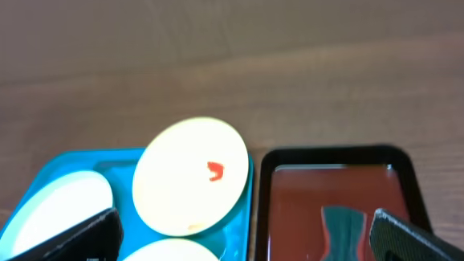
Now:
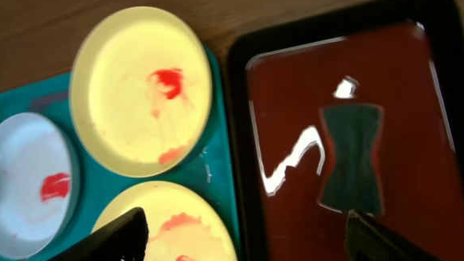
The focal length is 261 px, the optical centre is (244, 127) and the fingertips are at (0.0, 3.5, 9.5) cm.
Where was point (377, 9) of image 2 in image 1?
[364, 152]
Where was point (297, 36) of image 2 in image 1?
[311, 157]
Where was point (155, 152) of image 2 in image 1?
[187, 218]
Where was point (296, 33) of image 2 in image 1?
[311, 155]
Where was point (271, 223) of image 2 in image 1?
out of view
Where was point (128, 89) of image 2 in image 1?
[182, 167]
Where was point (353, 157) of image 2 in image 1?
[343, 245]
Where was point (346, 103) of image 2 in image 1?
[341, 206]
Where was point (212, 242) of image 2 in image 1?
out of view
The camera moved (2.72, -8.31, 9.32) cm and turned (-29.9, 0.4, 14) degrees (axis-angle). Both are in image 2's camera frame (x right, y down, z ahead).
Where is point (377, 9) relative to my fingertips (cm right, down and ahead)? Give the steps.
Match in image 1: (364, 152)
Lens distortion: small
Without the rotation = (364, 152) rotated by (29.9, -0.4, -14) degrees = (361, -25)
Parallax in y = -25 - 9 = -34 px
Pixels from centre = -25 - 127 = -152 px
Depth = (focal length × move down - pixels from centre × move ahead) / parallax = (261 × (-8.31) - (-152) × 9.32) / (-34) = (-2168.91 - (-1416.64)) / (-34) = -752.27 / (-34) = 22.1 cm
Right of the camera ≈ 11.4 cm
Down from the camera ≈ -10.1 cm
Offset = (right, down, depth) - fingertips = (11.4, -10.1, 22.1) - (0.0, 3.5, 9.5) = (11.4, -13.6, 12.6) cm
Would the fingertips close on that exact spot? no
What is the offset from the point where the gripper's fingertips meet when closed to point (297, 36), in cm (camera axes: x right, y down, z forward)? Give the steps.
Match in image 1: (311, 157)
Lens distortion: small
Without the rotation = (311, 157) rotated by (29.9, -0.4, -14) degrees = (303, -4)
Parallax in y = -4 - 36 = -40 px
Pixels from centre = -4 - 127 = -131 px
Depth = (focal length × move down - pixels from centre × move ahead) / parallax = (261 × (-8.31) - (-131) × 9.32) / (-40) = (-2168.91 - (-1220.92)) / (-40) = -947.99 / (-40) = 23.7 cm
Right of the camera = (x - centre x) × depth / focal length = (297 - 244) × 23.7 / 261 = 4.8 cm
Down from the camera = (y - centre y) × depth / focal length = (36 - 127) × 23.7 / 261 = -8.3 cm
Offset = (right, down, depth) - fingertips = (4.8, -8.3, 23.7) - (0.0, 3.5, 9.5) = (4.8, -11.8, 14.2) cm
Would the fingertips close on that exact spot? no
